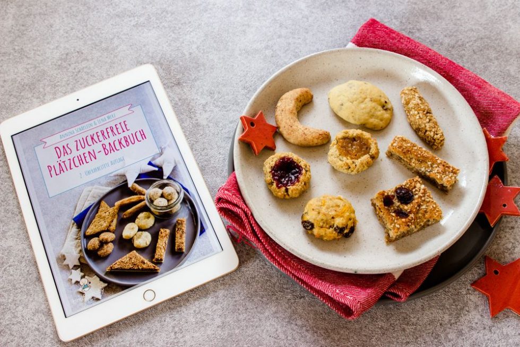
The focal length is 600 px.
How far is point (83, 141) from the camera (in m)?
0.652
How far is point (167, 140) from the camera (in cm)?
64.8
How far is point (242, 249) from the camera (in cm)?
60.7
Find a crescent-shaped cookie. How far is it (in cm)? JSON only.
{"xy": [293, 121], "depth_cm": 58.7}
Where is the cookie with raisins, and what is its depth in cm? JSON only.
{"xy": [406, 209], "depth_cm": 54.8}
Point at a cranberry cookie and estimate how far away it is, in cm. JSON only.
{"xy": [329, 217], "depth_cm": 54.4}
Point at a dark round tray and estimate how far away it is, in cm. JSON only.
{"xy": [452, 253], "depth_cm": 57.0}
